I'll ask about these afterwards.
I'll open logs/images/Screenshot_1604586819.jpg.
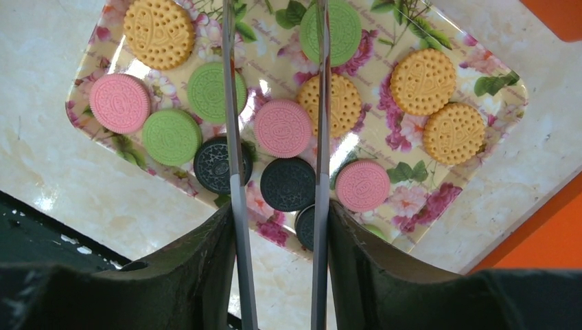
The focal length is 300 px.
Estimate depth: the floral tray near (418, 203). It's about 26.0 centimeters away.
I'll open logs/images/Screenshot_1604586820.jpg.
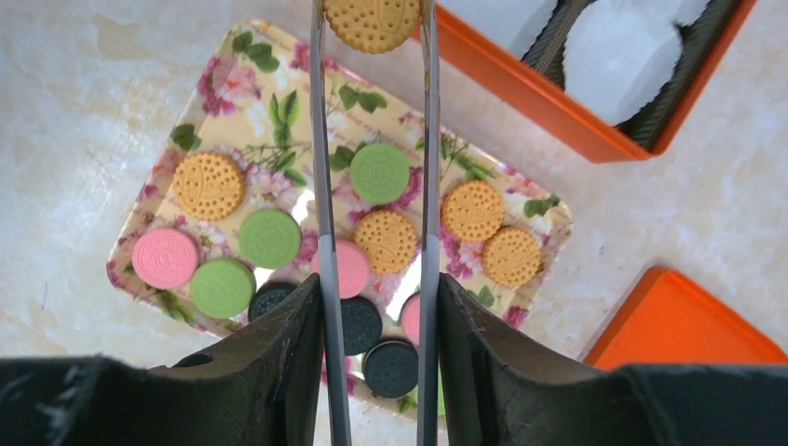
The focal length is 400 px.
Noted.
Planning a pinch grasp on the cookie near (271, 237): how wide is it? Somewhere near 4.5 centimeters.
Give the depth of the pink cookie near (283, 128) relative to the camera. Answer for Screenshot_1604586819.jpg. Its depth is about 22.1 centimeters.
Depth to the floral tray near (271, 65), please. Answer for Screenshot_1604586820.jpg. About 28.7 centimeters from the camera.
